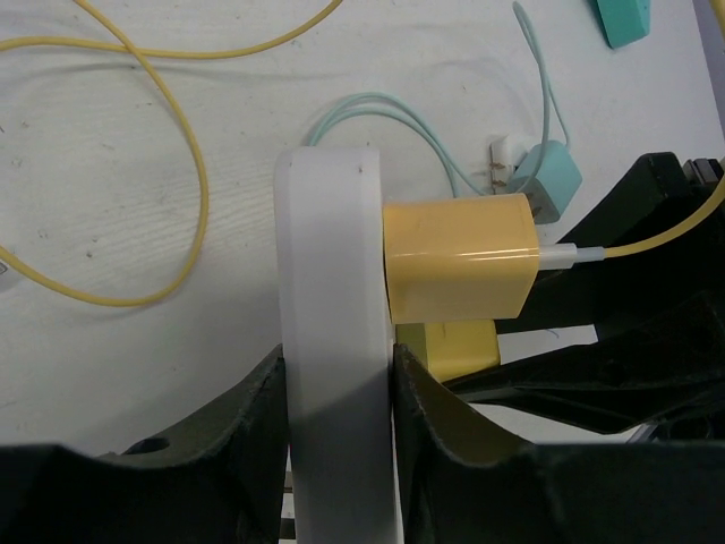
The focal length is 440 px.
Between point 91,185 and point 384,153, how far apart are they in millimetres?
161

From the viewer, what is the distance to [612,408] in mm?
178

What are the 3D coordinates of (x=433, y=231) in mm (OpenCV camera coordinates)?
(18, -13, 127)

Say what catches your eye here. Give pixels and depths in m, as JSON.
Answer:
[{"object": "white socket strip", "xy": [334, 249], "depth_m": 0.121}, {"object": "teal charger", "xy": [544, 187], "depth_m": 0.290}]

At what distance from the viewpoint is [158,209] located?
20.6 cm

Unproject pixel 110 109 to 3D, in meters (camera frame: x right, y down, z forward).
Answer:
(-0.118, -0.075, 0.198)

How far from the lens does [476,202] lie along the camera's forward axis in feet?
0.434

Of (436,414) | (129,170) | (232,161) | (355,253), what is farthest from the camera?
(232,161)

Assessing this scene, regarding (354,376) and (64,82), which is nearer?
(354,376)

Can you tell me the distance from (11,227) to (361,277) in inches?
6.05

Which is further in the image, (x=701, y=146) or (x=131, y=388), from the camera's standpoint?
(x=701, y=146)

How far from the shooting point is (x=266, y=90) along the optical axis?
23.9cm

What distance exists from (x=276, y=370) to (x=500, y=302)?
7.0cm

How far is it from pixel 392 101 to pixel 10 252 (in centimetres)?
21.8

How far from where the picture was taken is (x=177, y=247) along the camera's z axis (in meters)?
0.209

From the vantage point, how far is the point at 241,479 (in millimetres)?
76

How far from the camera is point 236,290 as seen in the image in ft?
0.729

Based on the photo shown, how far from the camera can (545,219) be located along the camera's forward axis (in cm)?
30.7
